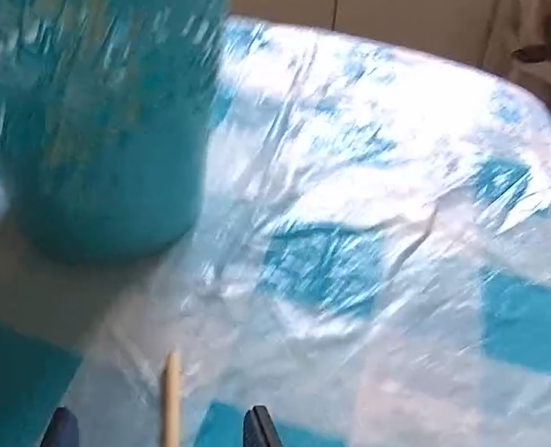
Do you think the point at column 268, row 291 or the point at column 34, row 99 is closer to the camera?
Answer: the point at column 34, row 99
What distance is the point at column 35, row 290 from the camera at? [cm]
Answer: 19.7 centimeters
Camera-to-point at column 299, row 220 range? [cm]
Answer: 24.7 centimeters
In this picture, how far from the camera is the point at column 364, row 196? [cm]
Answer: 26.7 centimeters
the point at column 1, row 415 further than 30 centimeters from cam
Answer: no
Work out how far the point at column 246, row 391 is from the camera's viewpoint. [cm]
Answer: 17.7 centimeters
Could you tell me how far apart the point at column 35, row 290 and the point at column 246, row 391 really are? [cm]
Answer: 10.7 centimeters
